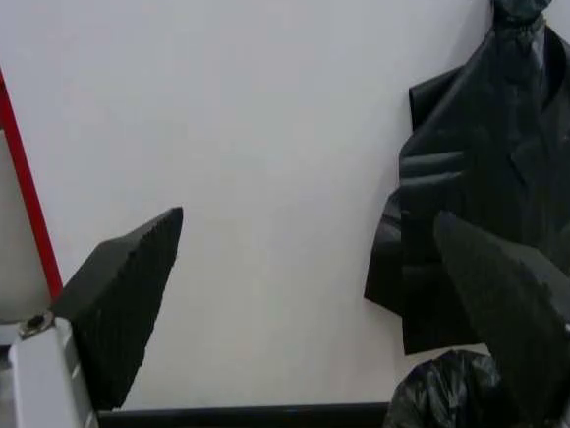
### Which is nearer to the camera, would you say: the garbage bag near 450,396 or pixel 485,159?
The garbage bag near 450,396

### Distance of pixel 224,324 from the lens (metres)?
0.515 metres

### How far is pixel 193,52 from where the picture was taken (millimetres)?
448 millimetres

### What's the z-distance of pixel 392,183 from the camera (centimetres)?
45.8 centimetres

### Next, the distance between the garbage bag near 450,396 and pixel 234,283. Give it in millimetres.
313 millimetres

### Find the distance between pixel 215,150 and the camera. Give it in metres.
0.469 metres

